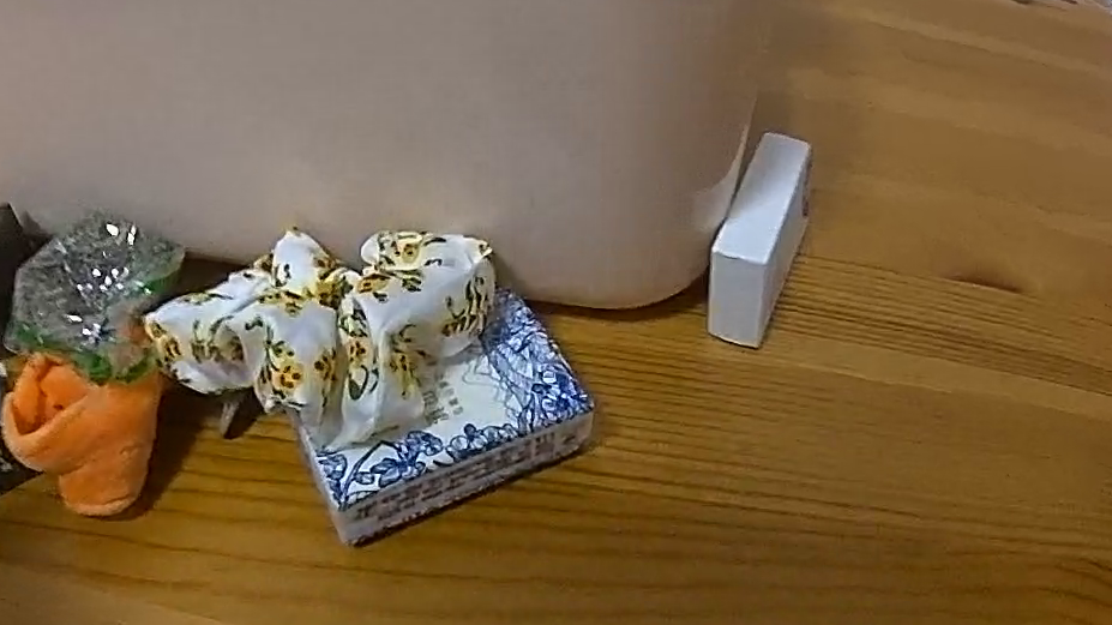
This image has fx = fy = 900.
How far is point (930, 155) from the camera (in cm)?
29.3
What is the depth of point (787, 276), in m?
0.252
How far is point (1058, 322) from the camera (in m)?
0.242
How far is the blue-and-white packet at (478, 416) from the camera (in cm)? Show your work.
Actual size ≈ 6.4 cm
Edge pixels: (332, 521), (563, 356)
Size in the image = sqrt((563 - 332)^2 + (521 - 356)^2) = 284 px
Distance from the camera = focal length * actual size / size in the image = 900 * 6.4 / 284 = 20.3 cm
